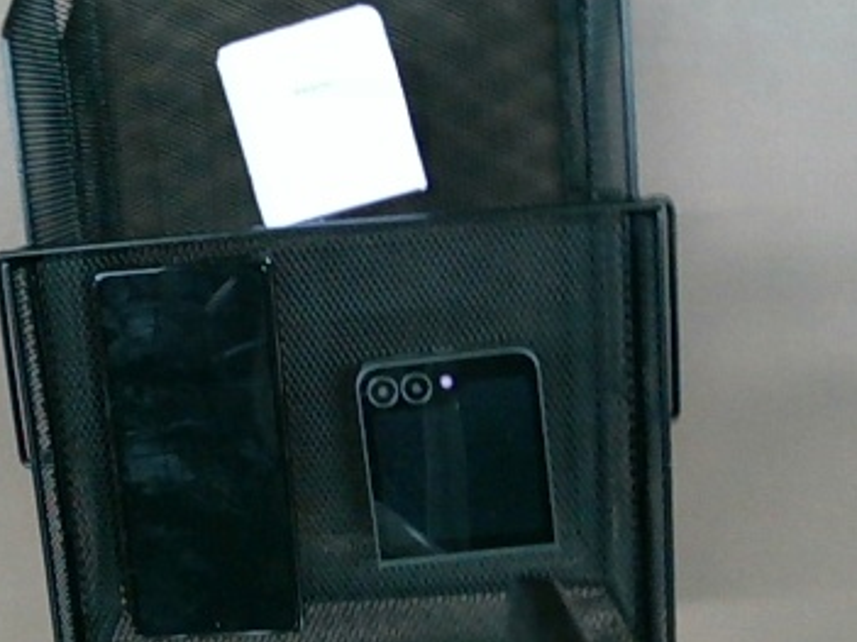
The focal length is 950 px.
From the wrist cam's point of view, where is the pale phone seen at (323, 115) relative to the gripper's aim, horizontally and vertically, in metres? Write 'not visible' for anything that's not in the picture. right: 0.021 metres / up: 0.092 metres
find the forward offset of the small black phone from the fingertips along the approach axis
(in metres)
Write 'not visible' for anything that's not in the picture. 0.203 metres
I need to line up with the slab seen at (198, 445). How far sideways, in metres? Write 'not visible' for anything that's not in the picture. left: 0.030 metres
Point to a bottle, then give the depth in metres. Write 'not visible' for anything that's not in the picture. not visible
